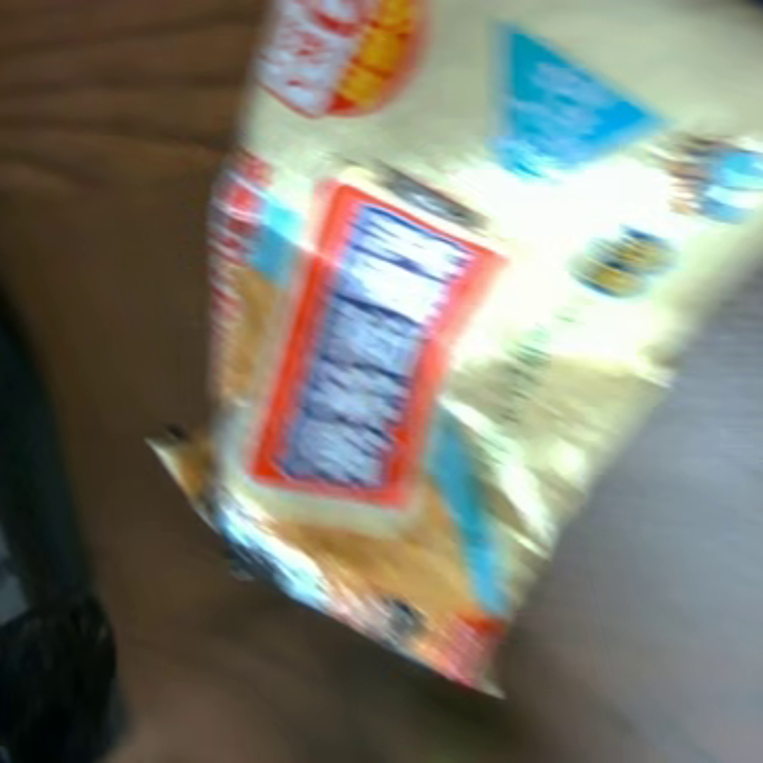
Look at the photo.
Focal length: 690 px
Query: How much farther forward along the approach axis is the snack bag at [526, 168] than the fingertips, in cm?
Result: 6.7
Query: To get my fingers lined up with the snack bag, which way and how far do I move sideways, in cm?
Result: 1.6 right
